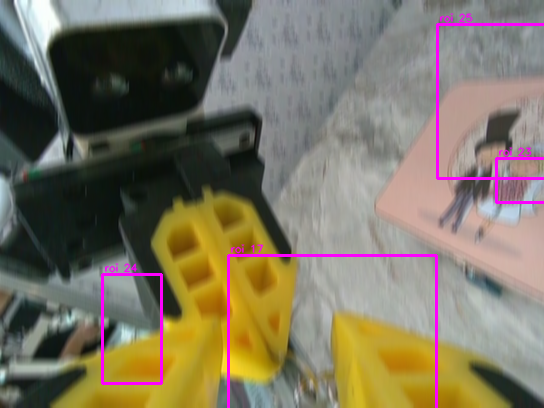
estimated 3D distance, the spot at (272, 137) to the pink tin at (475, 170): 0.57 m
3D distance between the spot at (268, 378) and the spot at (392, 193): 0.31 m
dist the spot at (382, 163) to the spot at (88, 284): 0.63 m
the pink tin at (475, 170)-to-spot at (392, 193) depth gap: 0.07 m
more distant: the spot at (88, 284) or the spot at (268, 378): The spot at (88, 284)
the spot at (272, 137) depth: 0.83 m
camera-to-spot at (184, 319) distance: 0.10 m
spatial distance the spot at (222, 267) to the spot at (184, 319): 0.02 m
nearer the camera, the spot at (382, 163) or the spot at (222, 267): The spot at (222, 267)
